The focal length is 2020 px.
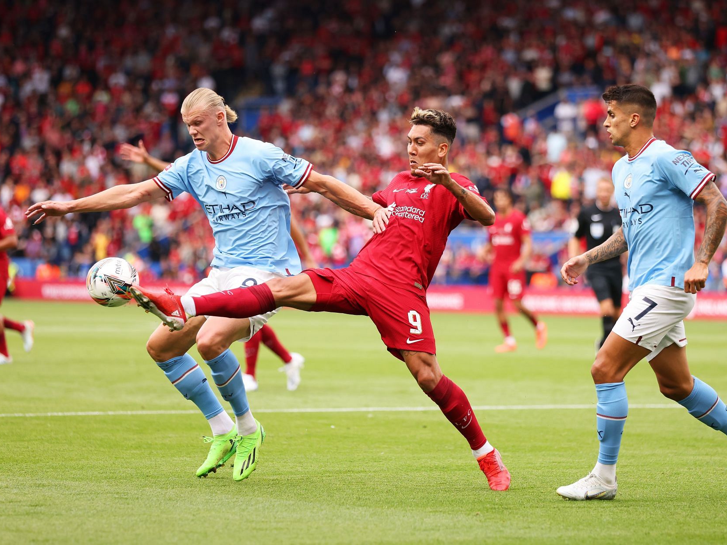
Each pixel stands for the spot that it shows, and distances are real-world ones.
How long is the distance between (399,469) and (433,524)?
10.5 feet

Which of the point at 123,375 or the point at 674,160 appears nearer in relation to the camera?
the point at 674,160

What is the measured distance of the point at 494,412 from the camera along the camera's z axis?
1942 cm

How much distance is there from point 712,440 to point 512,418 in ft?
8.57

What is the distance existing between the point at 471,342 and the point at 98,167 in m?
37.1

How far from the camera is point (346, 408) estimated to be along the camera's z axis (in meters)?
19.9

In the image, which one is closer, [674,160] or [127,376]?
[674,160]

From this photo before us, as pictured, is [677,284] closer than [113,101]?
Yes

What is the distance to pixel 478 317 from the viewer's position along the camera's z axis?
51.2 meters

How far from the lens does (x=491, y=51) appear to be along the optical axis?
2711 inches

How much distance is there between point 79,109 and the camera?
77.0 m

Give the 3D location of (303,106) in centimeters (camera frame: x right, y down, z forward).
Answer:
(-217, -601, 7294)

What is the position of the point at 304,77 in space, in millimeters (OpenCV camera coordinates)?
(-2221, -7369, 76317)

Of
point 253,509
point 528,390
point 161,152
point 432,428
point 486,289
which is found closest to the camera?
point 253,509

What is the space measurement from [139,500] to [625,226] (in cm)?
344

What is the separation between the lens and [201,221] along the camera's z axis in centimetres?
6501

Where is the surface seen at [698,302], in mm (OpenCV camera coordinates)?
(8143, 740, 48985)

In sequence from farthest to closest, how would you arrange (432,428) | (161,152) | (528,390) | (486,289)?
(161,152) > (486,289) > (528,390) > (432,428)

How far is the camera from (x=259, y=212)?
13.8 metres

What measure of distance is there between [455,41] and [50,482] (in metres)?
60.9

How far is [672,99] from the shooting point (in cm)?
5883

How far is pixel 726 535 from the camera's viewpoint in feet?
32.6

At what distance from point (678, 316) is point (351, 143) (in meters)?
56.7
